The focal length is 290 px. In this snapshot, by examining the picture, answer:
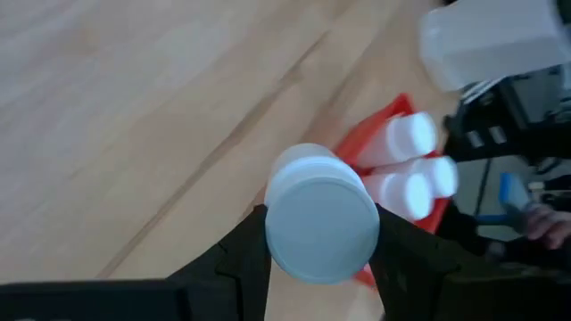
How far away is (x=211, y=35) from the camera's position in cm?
22.3

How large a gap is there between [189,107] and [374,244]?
16.5cm

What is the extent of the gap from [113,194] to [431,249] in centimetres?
17.4

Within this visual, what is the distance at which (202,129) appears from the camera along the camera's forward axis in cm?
21.0

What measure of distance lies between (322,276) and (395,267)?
0.083 ft

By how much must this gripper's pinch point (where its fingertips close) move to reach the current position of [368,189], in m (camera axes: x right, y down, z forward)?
(0.057, 0.003, 0.131)

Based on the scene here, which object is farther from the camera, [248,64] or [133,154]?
[248,64]

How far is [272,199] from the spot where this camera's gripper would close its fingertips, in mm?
22

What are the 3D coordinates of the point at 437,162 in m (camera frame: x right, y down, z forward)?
(0.131, -0.001, 0.251)

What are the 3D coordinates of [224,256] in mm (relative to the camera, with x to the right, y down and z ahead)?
(-15, 22, 67)

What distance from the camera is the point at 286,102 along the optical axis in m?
0.256

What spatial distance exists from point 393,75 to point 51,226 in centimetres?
35.5

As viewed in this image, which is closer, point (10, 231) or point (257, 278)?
point (257, 278)

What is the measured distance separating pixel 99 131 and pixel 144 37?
0.072 m

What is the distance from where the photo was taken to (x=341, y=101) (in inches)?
11.67

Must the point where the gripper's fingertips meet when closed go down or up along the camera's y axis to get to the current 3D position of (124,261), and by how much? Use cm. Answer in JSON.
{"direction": "down", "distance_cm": 4.0}

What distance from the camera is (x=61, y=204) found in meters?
0.158

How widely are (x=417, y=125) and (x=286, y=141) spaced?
0.110 meters

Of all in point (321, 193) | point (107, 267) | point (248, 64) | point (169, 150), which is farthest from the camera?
point (248, 64)

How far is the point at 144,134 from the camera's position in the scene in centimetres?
18.7

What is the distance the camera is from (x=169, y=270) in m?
0.186

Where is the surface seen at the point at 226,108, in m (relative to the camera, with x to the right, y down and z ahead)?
(-0.047, -0.042, 0.222)

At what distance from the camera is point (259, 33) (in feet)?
0.814

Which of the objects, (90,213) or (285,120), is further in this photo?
(285,120)

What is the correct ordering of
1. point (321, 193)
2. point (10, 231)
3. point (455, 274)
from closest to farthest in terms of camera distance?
point (455, 274)
point (321, 193)
point (10, 231)

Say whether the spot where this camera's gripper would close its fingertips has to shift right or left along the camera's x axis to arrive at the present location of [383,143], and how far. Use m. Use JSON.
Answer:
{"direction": "right", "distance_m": 0.069}

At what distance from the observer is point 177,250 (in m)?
0.189
